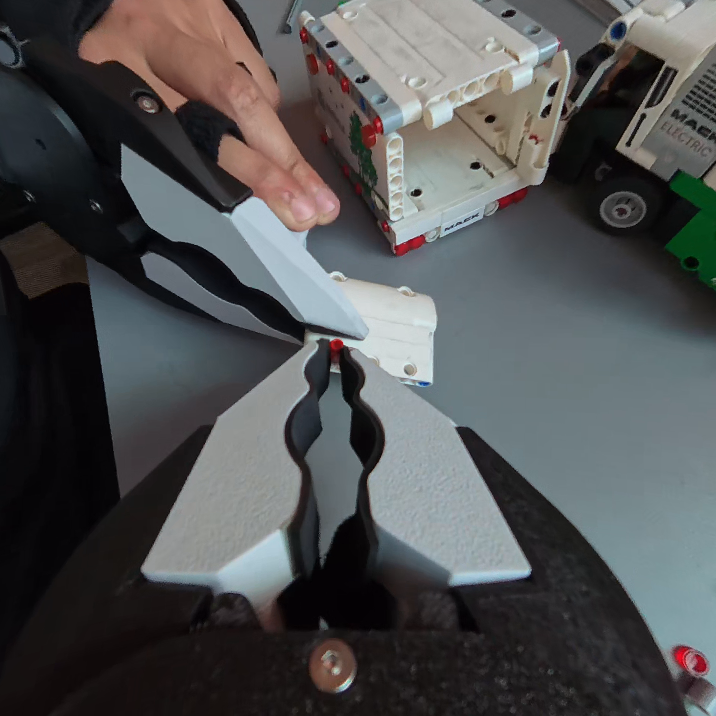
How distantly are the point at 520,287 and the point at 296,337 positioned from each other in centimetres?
10.9

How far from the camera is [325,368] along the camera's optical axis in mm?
124

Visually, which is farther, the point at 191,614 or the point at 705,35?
the point at 705,35

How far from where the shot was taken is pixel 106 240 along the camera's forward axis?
168 millimetres

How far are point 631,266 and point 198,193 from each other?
18.9 cm

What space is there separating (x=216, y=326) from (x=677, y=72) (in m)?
0.20

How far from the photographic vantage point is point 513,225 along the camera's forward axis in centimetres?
20.9

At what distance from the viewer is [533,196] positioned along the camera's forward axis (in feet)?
0.70

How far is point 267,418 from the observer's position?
3.79 inches

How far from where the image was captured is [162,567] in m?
0.06

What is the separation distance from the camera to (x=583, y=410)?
16.9 centimetres

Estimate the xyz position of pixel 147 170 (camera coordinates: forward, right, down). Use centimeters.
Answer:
(13.2, -6.9, -6.0)

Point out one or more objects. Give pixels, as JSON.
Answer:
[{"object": "small red pin", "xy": [336, 344]}]

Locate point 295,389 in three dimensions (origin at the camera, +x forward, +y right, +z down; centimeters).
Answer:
(10.7, -1.8, 0.9)

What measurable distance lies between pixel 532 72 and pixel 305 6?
21.8 centimetres

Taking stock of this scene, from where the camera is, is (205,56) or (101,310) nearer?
(205,56)

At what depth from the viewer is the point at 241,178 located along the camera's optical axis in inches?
5.80
